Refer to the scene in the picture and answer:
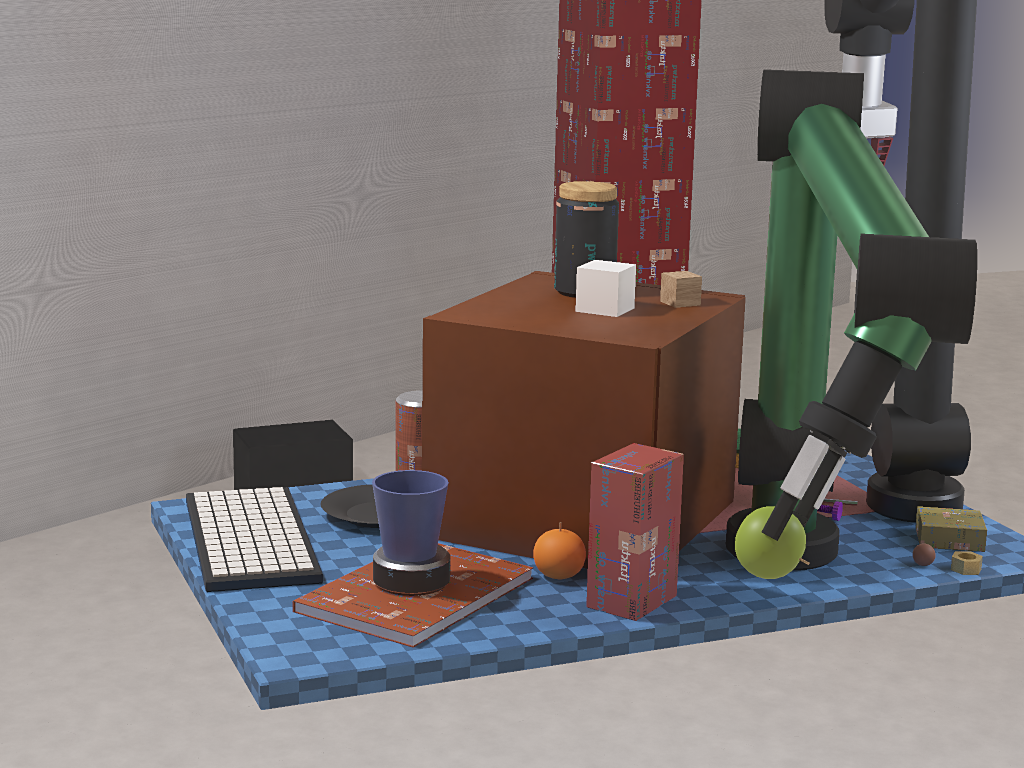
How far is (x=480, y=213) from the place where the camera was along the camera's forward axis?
547.3 cm

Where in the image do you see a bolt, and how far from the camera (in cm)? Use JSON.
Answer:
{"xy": [833, 510], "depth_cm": 216.0}

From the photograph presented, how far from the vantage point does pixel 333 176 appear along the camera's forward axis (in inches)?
196.00

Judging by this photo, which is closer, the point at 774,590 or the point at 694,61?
the point at 774,590

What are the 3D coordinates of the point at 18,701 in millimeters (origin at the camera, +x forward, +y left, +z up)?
(3517, 1004, -646)

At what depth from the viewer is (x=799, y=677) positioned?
3.71 meters

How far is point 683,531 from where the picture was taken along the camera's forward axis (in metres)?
2.06

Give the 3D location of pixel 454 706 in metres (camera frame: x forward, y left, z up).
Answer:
(3.538, 0.118, -0.660)

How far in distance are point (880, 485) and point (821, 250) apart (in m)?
0.41

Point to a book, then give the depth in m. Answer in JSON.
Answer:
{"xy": [413, 613], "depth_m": 1.827}

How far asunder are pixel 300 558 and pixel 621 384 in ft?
1.36

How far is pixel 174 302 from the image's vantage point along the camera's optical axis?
4641 mm

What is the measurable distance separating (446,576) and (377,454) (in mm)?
3269

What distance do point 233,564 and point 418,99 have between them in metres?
3.40

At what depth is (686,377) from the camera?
1994 millimetres

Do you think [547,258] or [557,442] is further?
[547,258]

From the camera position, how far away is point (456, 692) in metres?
3.60

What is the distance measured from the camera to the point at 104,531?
4470 millimetres

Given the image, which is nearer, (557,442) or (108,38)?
(557,442)
